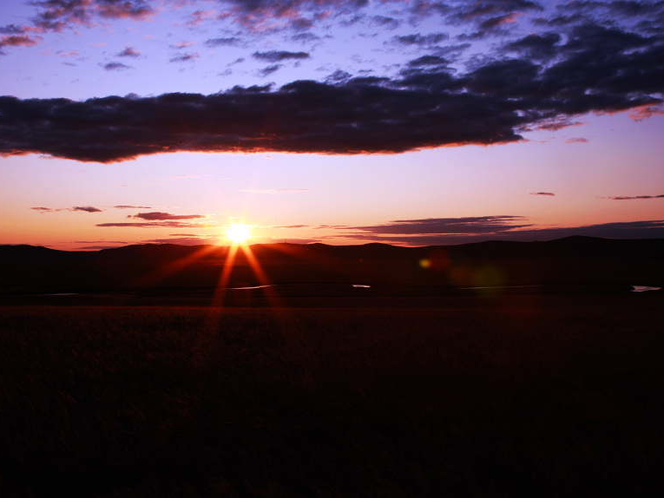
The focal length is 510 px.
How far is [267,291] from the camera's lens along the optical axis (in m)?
60.7

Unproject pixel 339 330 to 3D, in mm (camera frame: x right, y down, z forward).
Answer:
(241, 2576, 15946)

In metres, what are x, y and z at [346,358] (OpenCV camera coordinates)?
(0.29, 2.21, 10.23)

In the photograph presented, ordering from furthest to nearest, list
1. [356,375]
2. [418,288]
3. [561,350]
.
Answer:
1. [418,288]
2. [561,350]
3. [356,375]

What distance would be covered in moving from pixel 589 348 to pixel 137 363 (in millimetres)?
10055

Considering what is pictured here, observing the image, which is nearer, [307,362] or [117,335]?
[307,362]

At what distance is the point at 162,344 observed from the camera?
12.1 meters

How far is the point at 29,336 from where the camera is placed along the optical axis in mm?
12891

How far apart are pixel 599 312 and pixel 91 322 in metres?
23.4

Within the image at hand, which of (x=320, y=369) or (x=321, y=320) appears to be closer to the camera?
(x=320, y=369)

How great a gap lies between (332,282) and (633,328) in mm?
60739

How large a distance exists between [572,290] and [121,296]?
48.7 metres

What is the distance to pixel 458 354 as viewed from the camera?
10804 mm

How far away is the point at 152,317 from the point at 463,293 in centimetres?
4062

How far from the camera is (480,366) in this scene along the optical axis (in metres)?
9.38

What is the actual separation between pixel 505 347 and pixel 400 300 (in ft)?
107

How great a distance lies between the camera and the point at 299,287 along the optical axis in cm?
6661

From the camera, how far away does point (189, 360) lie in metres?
9.97

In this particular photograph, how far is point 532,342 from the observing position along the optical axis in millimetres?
12920

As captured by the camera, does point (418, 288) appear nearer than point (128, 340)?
No

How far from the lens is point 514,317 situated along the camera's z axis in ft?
74.4

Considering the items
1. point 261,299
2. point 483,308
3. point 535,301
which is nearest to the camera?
point 483,308

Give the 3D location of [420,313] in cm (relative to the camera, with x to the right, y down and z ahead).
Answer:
(445, 326, 2568)
